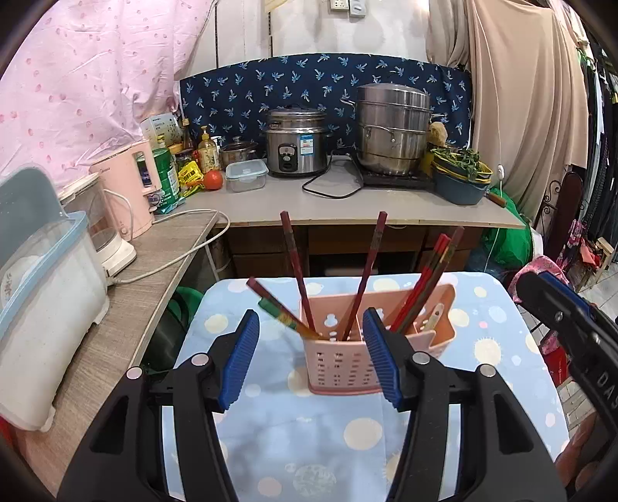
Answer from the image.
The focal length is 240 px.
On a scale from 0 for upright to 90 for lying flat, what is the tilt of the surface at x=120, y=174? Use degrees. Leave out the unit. 3
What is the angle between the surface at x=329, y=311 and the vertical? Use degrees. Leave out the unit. 8
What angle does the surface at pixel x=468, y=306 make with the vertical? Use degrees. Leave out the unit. 90
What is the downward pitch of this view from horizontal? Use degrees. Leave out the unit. 36
